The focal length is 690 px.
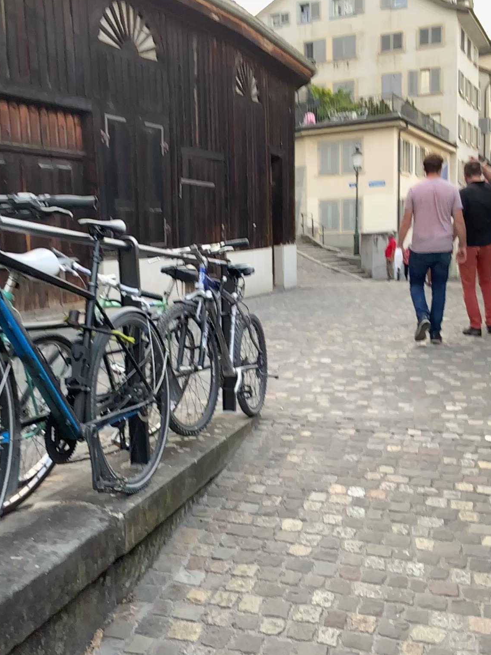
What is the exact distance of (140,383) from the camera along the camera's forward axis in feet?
9.04

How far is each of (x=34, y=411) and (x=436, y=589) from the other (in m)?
1.56

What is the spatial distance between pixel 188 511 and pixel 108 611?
0.79 metres

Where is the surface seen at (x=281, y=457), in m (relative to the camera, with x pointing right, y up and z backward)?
(0.20, -0.71, -3.76)

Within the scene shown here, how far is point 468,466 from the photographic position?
354 cm

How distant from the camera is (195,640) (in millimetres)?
2221

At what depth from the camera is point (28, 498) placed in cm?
237

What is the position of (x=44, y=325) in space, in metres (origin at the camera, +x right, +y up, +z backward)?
(-0.69, 0.01, -2.32)

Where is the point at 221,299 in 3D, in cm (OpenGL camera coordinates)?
(-15, 16, -406)

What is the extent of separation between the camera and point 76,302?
7.76ft

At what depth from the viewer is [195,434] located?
3428 mm

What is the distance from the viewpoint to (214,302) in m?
4.03

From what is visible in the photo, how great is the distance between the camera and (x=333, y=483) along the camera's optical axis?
11.2 feet

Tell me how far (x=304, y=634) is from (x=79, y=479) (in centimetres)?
104

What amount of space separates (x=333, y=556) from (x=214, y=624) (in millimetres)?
621

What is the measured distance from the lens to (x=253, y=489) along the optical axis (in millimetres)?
3357
